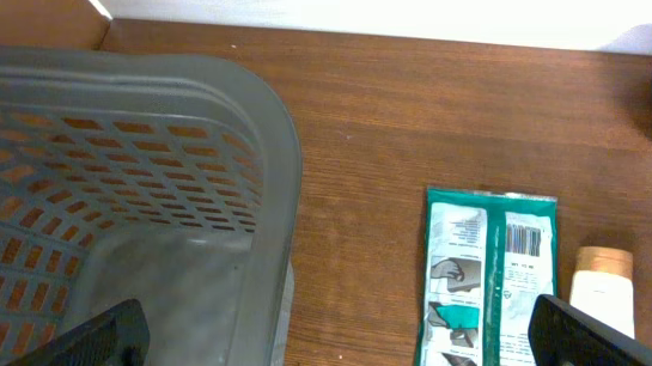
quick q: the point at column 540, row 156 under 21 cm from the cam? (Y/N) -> N
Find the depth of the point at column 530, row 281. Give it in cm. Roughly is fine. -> 40 cm
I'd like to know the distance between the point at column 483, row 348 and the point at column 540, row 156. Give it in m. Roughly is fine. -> 0.24 m
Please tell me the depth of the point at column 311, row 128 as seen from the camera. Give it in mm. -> 509 mm
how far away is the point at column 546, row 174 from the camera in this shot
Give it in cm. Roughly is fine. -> 46 cm
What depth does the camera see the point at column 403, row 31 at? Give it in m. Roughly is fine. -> 0.55 m
